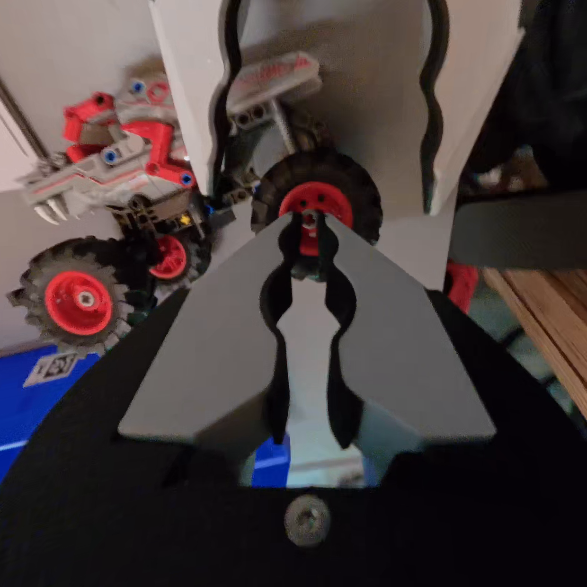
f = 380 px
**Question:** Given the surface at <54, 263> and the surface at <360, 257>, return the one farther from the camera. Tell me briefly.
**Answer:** That's the surface at <54, 263>.

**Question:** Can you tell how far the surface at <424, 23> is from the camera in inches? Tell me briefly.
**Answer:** Close to 7.7 in.

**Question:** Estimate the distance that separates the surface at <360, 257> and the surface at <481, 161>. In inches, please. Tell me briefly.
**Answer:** Close to 12.2 in.

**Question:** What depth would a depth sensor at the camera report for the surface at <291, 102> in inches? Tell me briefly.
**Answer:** It's about 8.8 in away.

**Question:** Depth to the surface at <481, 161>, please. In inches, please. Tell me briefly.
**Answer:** Around 13.6 in.

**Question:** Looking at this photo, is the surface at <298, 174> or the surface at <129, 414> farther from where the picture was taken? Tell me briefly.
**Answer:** My answer is the surface at <298, 174>.

